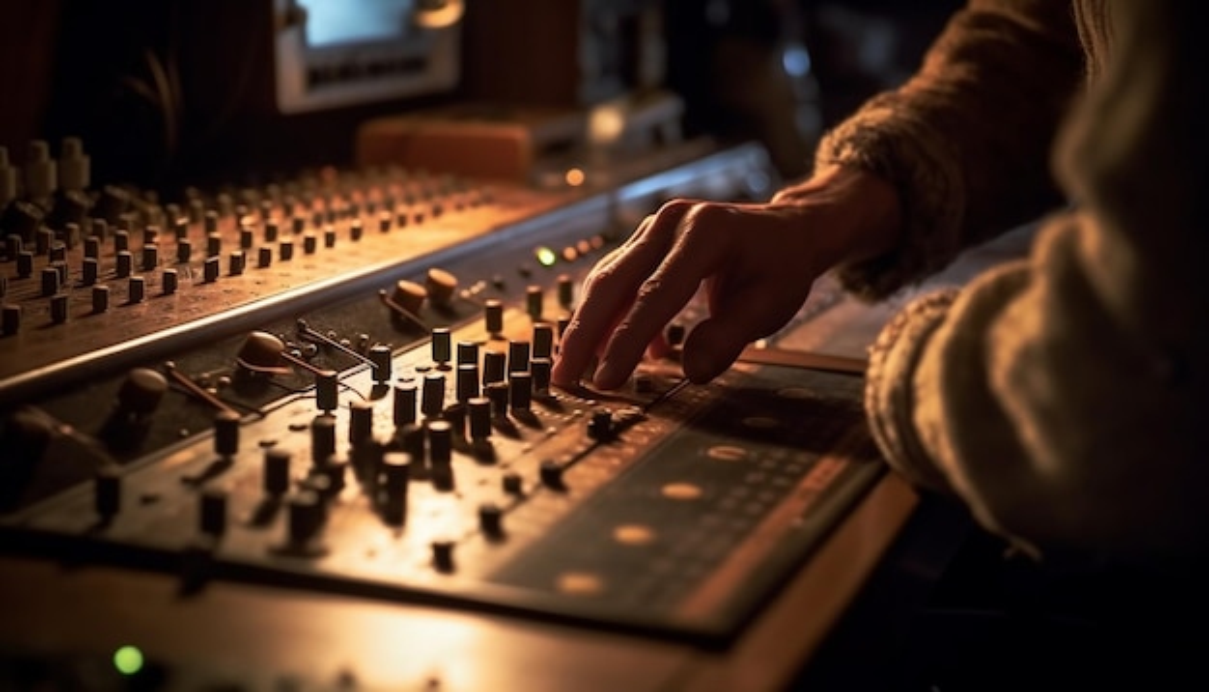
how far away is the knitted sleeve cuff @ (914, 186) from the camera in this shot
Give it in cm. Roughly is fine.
148cm

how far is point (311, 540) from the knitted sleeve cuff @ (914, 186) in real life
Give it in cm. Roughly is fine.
53cm

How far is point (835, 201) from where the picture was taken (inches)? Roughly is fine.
56in

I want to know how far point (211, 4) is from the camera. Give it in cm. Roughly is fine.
177cm

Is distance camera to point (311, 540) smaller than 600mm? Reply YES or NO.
NO

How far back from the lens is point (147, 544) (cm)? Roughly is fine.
106cm

